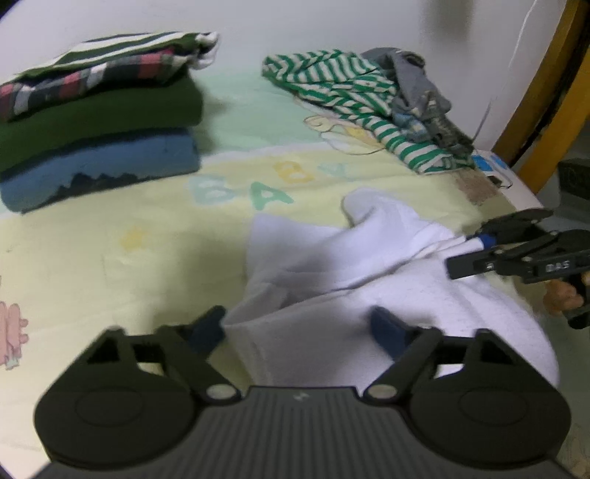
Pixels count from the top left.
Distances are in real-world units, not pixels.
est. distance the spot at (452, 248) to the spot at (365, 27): 47.3 cm
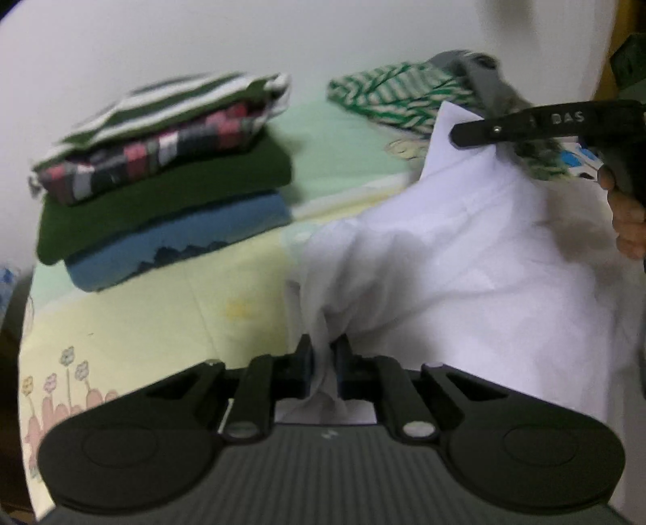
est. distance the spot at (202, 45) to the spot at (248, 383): 41.8 cm
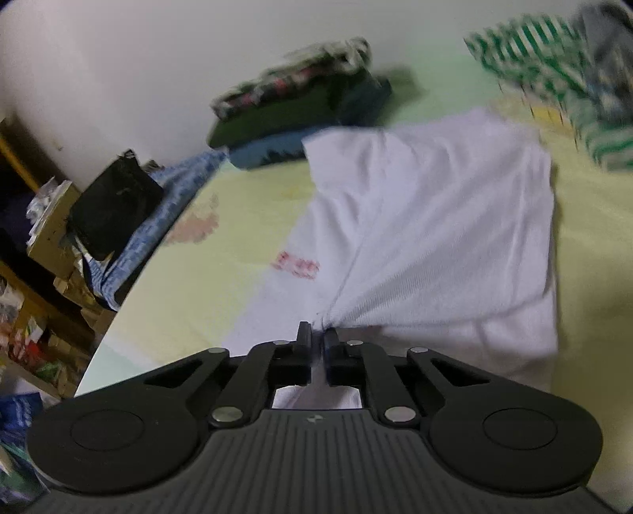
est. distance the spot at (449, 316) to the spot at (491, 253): 4.4 cm
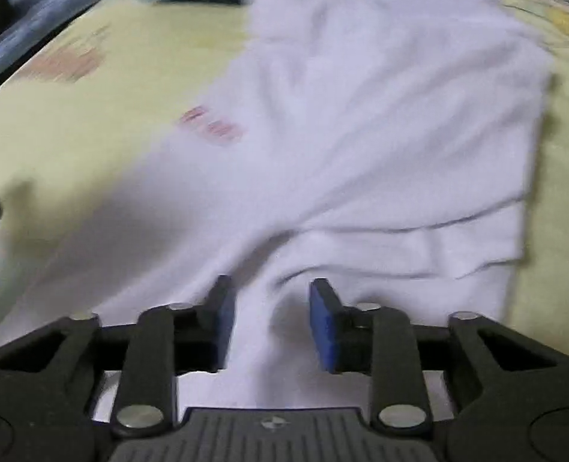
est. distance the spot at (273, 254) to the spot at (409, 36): 16.4 cm
